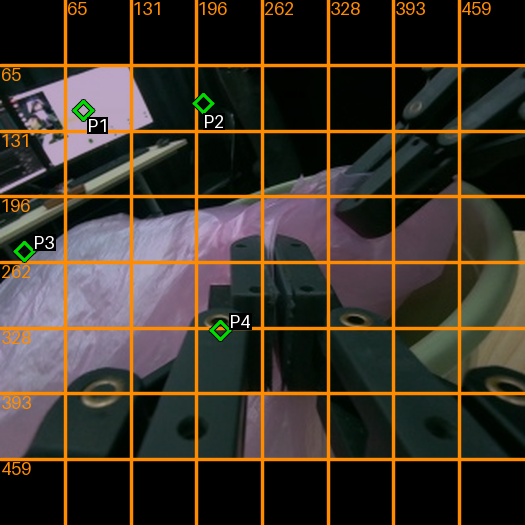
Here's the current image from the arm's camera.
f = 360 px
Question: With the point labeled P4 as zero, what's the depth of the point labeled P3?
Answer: about 1.53 m

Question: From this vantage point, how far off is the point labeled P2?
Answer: about 2.24 m

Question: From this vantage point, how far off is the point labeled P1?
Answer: about 1.66 m

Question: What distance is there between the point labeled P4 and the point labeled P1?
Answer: about 1.96 m

